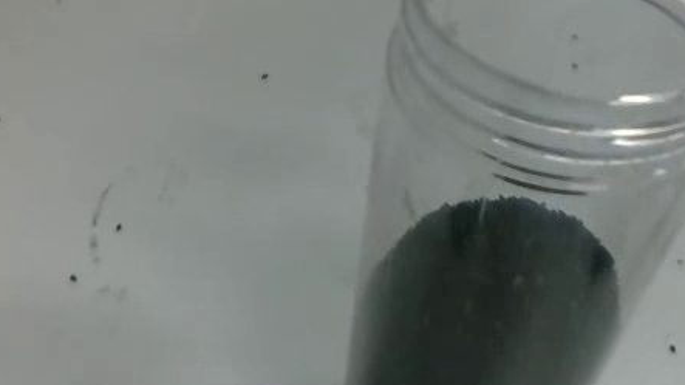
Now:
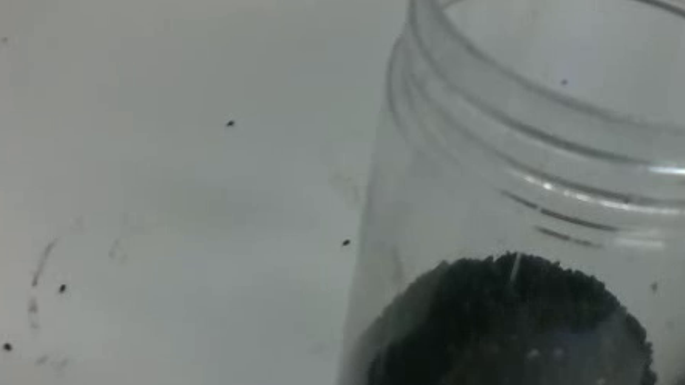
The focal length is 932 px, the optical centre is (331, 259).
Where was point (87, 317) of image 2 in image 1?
[140, 253]
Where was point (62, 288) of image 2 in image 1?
[118, 227]
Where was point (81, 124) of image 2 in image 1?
[129, 79]
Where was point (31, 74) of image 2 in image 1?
[83, 33]
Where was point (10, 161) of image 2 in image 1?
[67, 114]
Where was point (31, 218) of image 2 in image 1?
[88, 166]
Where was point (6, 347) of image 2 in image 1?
[72, 278]
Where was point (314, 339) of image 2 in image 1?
[340, 271]
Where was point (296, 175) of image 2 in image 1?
[324, 124]
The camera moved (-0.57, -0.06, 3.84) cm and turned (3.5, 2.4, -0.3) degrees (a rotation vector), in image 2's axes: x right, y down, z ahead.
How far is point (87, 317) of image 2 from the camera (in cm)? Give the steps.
In image 1: (140, 253)
Lens distortion: small
With the camera's turn undone = (140, 253) rotated by (-3.5, -2.4, 0.3) degrees = (99, 309)
Parallax in x = 99 - 87 = 12 px
Pixels from centre = 99 - 331 = -232 px
Depth = (focal length * move right - pixels from centre * move ahead) / parallax = (932 * (-0.57) - (-232) * 3.84) / 12 = (-531.24 - (-890.88)) / 12 = 359.64 / 12 = 30.0 cm
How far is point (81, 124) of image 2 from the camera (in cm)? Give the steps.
In image 1: (129, 79)
Lens distortion: small
With the camera's turn undone = (129, 79) rotated by (-3.5, -2.4, 0.3) degrees = (91, 135)
Parallax in y = 135 - 124 = 11 px
Pixels from centre = 135 - 259 = -124 px
Depth = (focal length * move down - pixels from centre * move ahead) / parallax = (932 * (-0.06) - (-124) * 3.84) / 11 = (-55.92 - (-476.16)) / 11 = 420.24 / 11 = 38.2 cm
